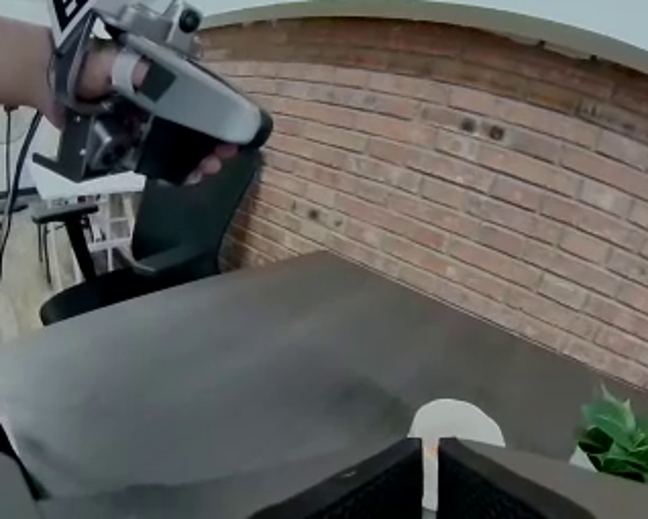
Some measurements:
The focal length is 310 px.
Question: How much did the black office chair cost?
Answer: Can't tell from the photo.

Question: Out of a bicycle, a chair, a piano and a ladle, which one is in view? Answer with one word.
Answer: Chair

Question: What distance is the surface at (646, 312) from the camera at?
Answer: 0.419 meters

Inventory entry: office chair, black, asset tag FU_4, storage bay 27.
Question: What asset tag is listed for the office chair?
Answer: The asset tag listed for the office chair is FU_4.

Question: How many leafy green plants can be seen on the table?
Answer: There is one leafy green plant on the table.

